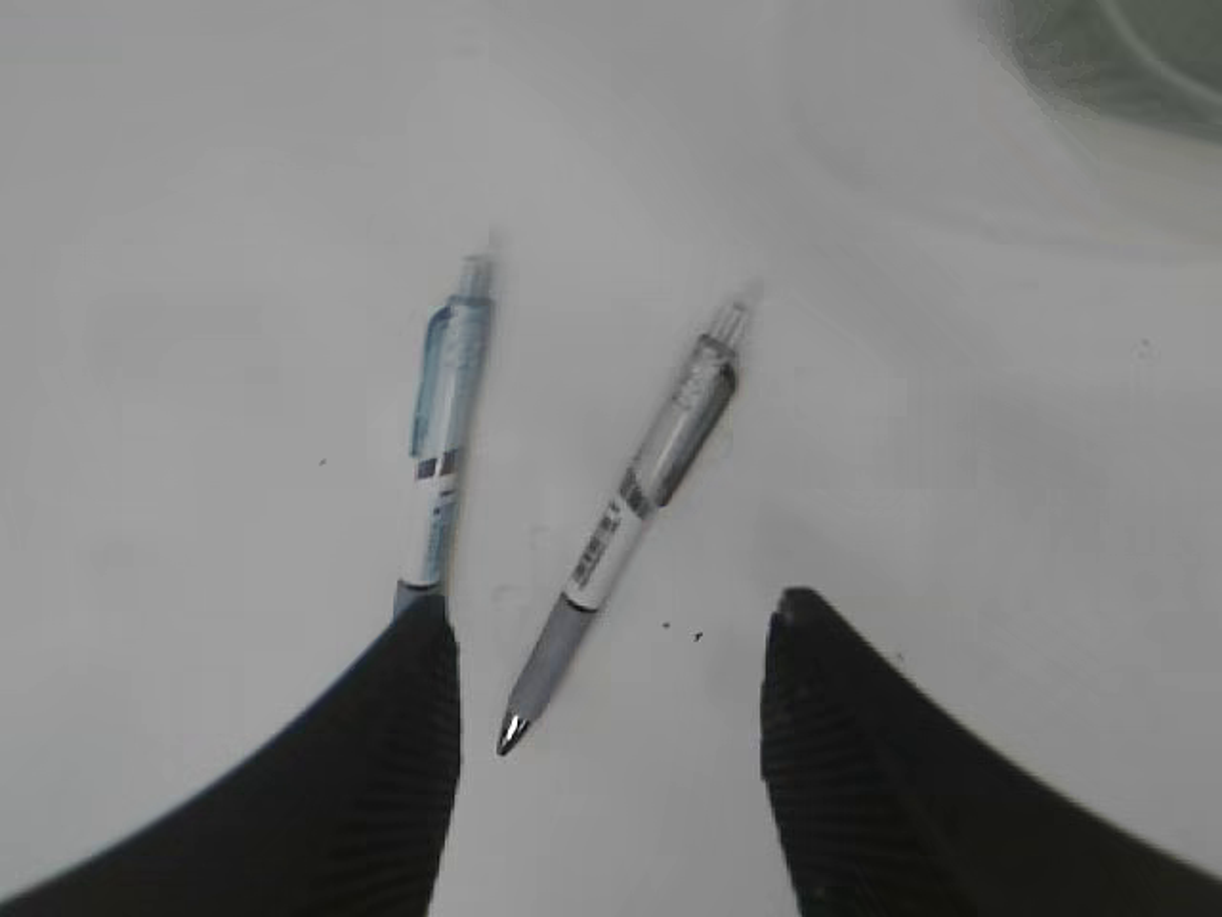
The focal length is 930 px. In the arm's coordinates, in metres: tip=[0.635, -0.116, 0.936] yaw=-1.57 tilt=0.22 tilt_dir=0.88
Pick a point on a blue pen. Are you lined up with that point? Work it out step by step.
Blue pen: pixel (445, 449)
Spot straight below the gripper: (682, 372)
Offset right in the picture ≈ -0.066 m
Offset up in the picture ≈ -0.024 m
Picture right, in the arm's axes = (cos(yaw), sin(yaw)) = (cos(-1.57), sin(-1.57)) = (0.001, -1.000)
Picture up, in the arm's axes = (-sin(yaw), cos(yaw)) = (1.000, 0.001)
Move = offset right × picture right + offset up × picture up = -0.066 × (0.001, -1.000) + (-0.024) × (1.000, 0.001) = (-0.024, 0.066) m
Target = tip + move = (0.635, -0.116) + (-0.024, 0.066) = (0.611, -0.050) m
Length of the move = √((-0.024)² + 0.066²) = 0.070 m
Lined up (within 0.02 m)? 0.070 ≥ 0.02, so no
